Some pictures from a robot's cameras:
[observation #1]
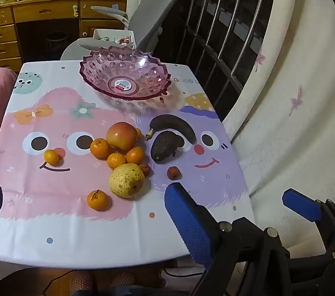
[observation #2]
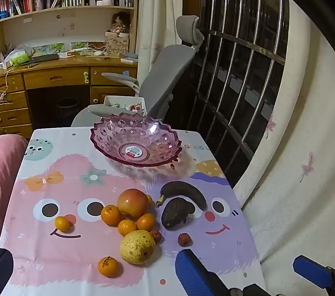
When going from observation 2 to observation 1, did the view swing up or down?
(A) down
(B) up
A
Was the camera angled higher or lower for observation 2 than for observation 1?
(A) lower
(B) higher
B
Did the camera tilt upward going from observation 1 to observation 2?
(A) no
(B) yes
B
